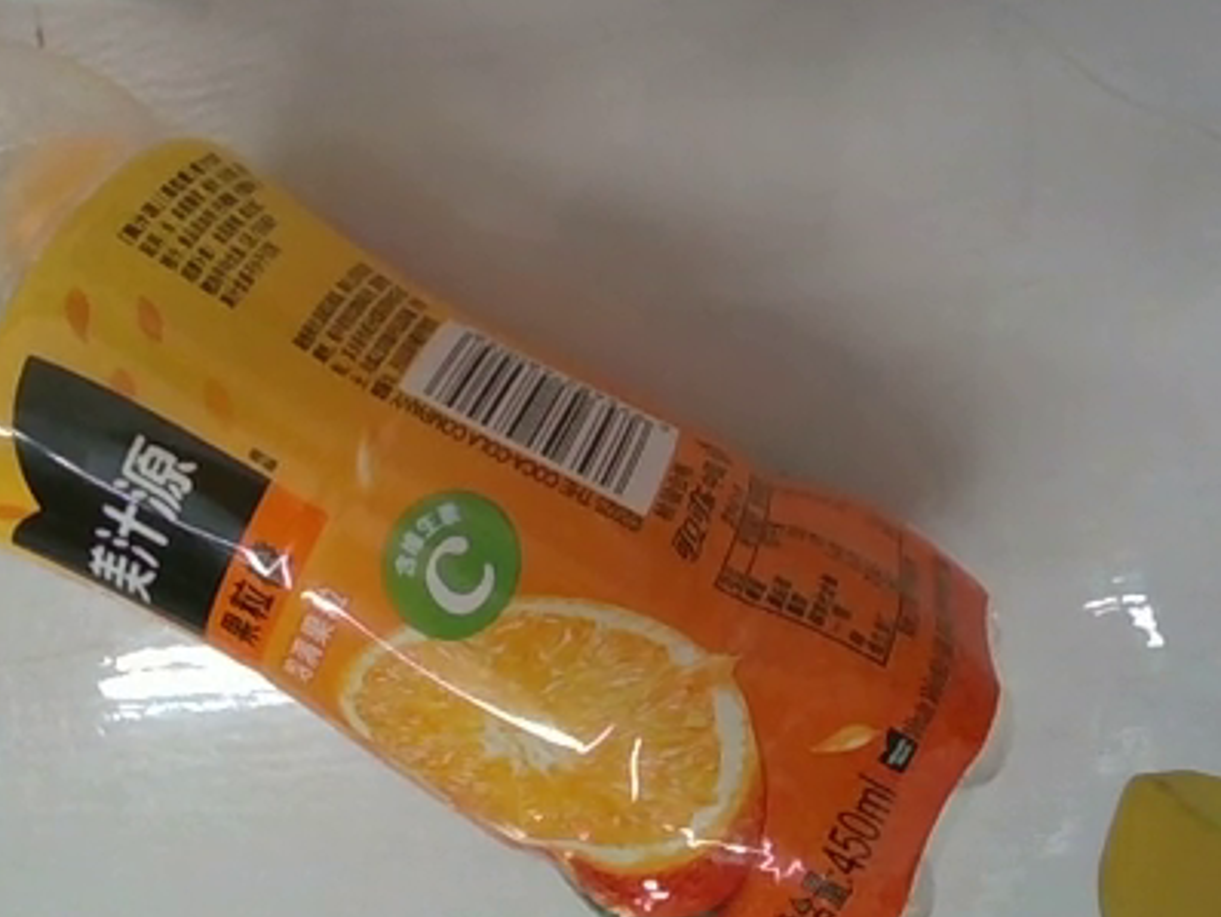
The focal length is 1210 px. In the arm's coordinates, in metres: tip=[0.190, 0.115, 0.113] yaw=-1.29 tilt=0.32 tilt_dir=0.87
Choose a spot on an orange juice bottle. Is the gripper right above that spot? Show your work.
Orange juice bottle: at (437, 581)
Where the gripper would land: (577, 619)
Error right in the picture ≈ -0.016 m
Error up in the picture ≈ 0.003 m
Picture right, in the arm's axes = (cos(yaw), sin(yaw)) = (cos(-1.29), sin(-1.29)) = (0.277, -0.961)
Picture up, in the arm's axes = (-sin(yaw), cos(yaw)) = (0.961, 0.277)
Move = error right × picture right + error up × picture up = -0.016 × (0.277, -0.961) + 0.003 × (0.961, 0.277) = (-0.002, 0.016) m
Goal = tip + move = (0.190, 0.115) + (-0.002, 0.016) = (0.188, 0.131) m
Length of the move = √((-0.002)² + 0.016²) = 0.016 m
Lined up (within 0.02 m)? 0.016 < 0.02, so yes
